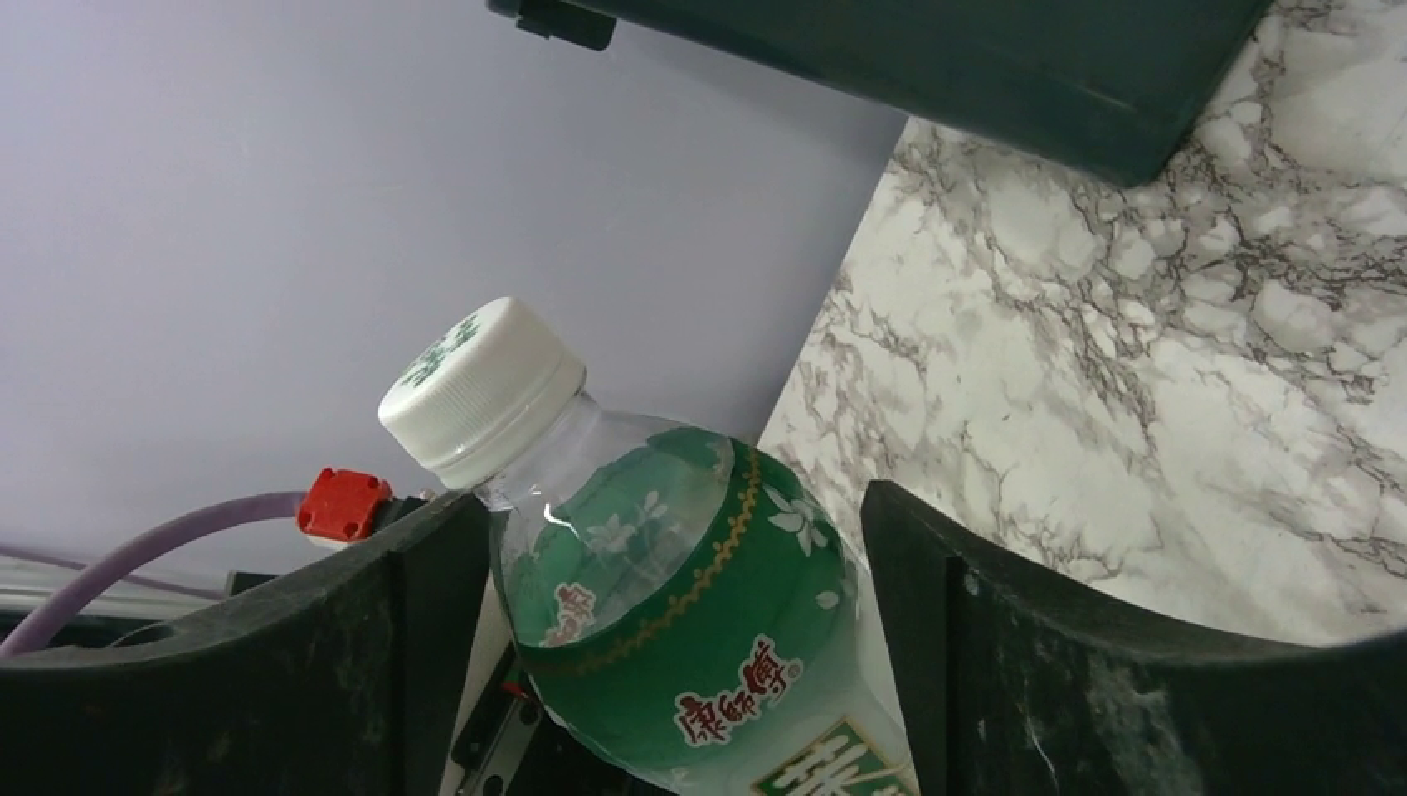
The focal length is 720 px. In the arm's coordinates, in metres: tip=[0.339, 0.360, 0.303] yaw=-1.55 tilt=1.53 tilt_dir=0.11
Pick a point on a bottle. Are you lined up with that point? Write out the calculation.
Bottle: pixel (681, 579)
Where the gripper would land, going straight down: right of the picture
Gap right in the picture: about 0.024 m (measured parallel to the ground, though from here the point appears left of the landing spot)
Gap up in the picture: about -0.028 m
Picture right, in the arm's axes = (cos(yaw), sin(yaw)) = (cos(-1.55), sin(-1.55)) = (0.021, -1.000)
Picture up, in the arm's axes = (-sin(yaw), cos(yaw)) = (1.000, 0.021)
Move = gap right * picture right + gap up * picture up = 0.024 * (0.021, -1.000) + (-0.028) * (1.000, 0.021) = (-0.027, -0.025) m
Target = tip + move = (0.339, 0.360) + (-0.027, -0.025) = (0.312, 0.335) m
Distance to move = sqrt((-0.027)^2 + (-0.025)^2) = 0.037 m
Lined up (within 0.02 m)? 0.037 >= 0.02, so no
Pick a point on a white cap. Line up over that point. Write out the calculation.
White cap: pixel (481, 393)
Where the gripper would land, going straight down: right of the picture
Gap right in the picture: about 0.029 m (measured parallel to the ground, though from here the point appears left of the landing spot)
Gap up in the picture: about -0.006 m
Picture right, in the arm's axes = (cos(yaw), sin(yaw)) = (cos(-1.55), sin(-1.55)) = (0.021, -1.000)
Picture up, in the arm's axes = (-sin(yaw), cos(yaw)) = (1.000, 0.021)
Move = gap right * picture right + gap up * picture up = 0.029 * (0.021, -1.000) + (-0.006) * (1.000, 0.021) = (-0.005, -0.029) m
Target = tip + move = (0.339, 0.360) + (-0.005, -0.029) = (0.334, 0.331) m
Distance to move = sqrt((-0.005)^2 + (-0.029)^2) = 0.029 m
Lined up before moving (within 0.02 m)? 0.029 >= 0.02, so no
